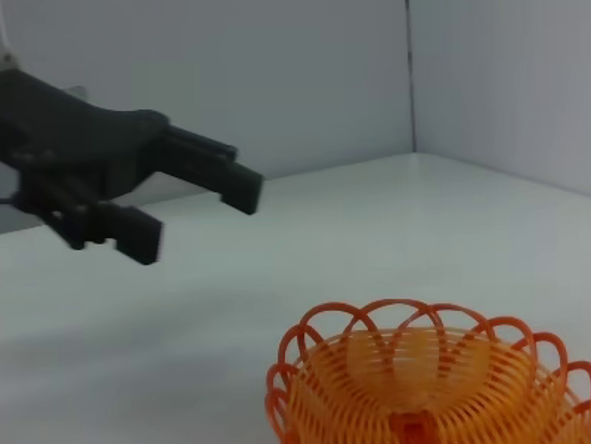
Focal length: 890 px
Is the basket at (441,441) or is pixel (519,73) the farther one from the camera?
pixel (519,73)

Is pixel (325,416) or is pixel (228,267) the farther one from the camera?
pixel (228,267)

Is pixel (167,147) or is pixel (517,108) the farther one from the camera?
pixel (517,108)

If I'm looking through this camera, how far away is pixel (342,295) (centimetres)?
58.0

how far is the basket at (441,441) from pixel (519,73) in real life
Answer in centimetres.
47.6

